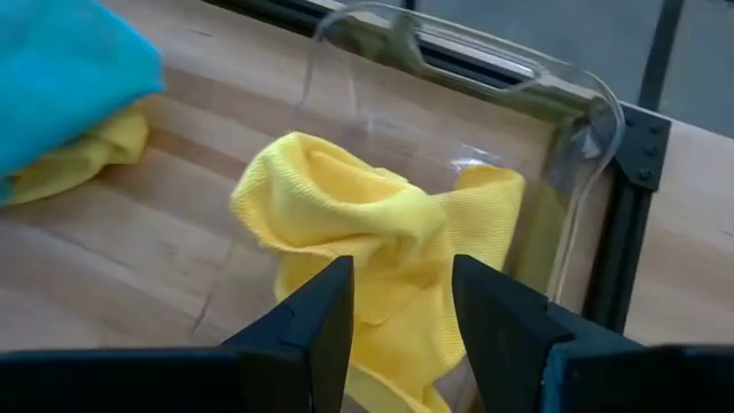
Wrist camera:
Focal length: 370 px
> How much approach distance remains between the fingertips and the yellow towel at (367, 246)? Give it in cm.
7.4 centimetres.
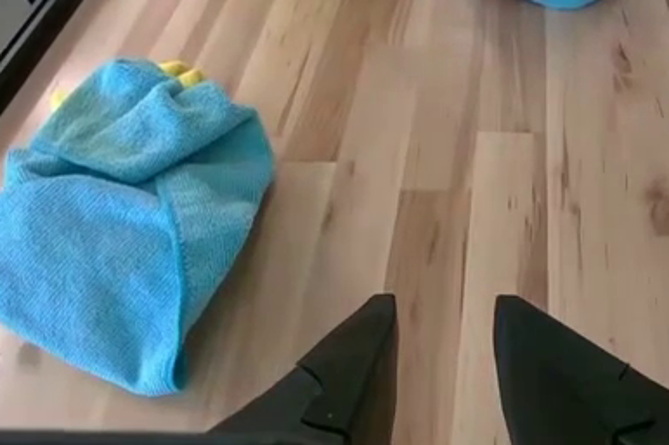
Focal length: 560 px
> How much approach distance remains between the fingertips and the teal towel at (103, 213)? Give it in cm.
17.5 centimetres.
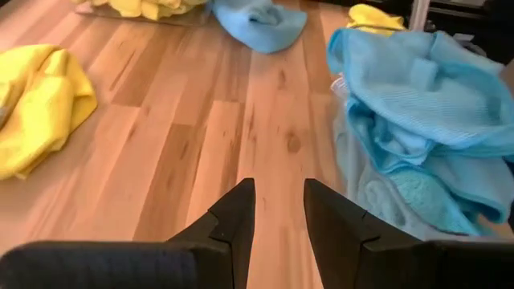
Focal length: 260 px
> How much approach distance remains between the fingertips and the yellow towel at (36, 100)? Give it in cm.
18.3 centimetres.
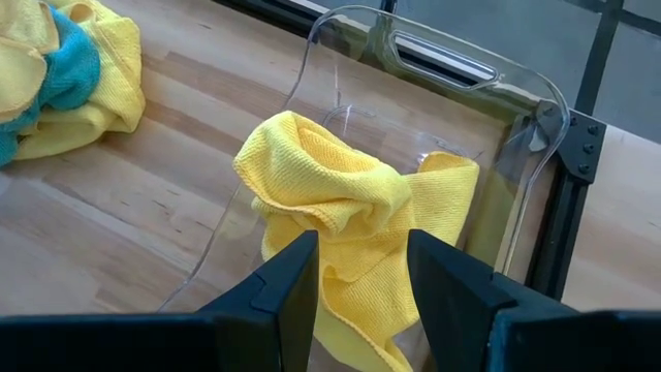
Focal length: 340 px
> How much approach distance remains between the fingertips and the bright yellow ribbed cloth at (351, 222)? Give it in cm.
9.6 centimetres.
